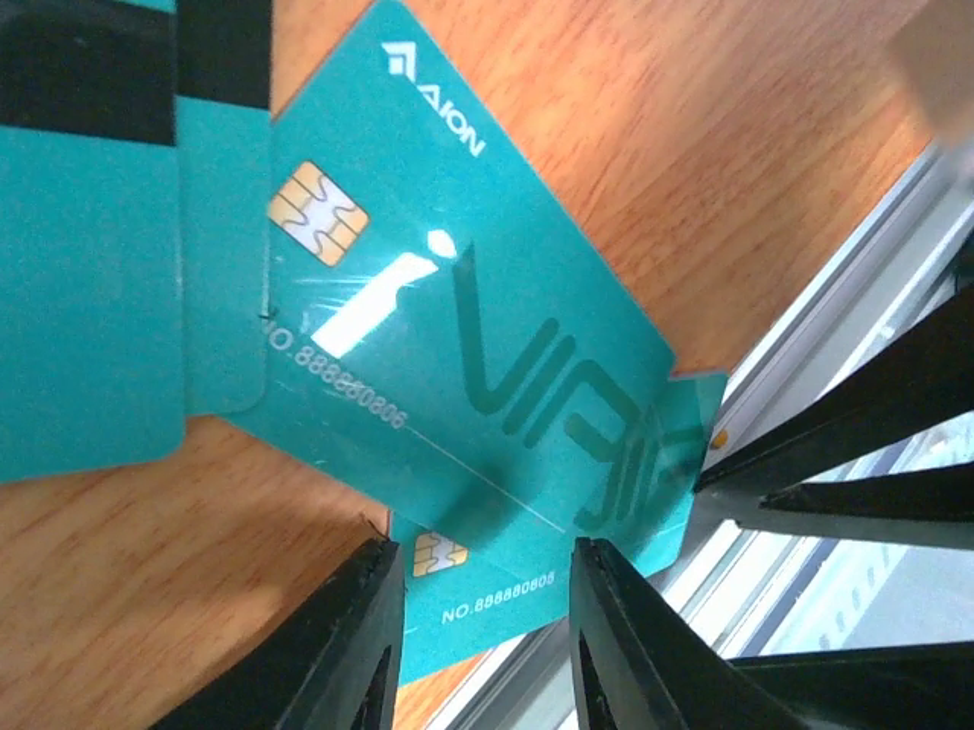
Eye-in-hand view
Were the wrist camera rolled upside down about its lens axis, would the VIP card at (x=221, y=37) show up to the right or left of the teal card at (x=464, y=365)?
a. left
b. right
b
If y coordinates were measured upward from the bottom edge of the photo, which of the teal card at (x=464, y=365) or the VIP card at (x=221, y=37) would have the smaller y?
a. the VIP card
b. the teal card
b
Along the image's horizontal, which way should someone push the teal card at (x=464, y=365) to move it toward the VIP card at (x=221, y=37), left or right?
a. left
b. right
a
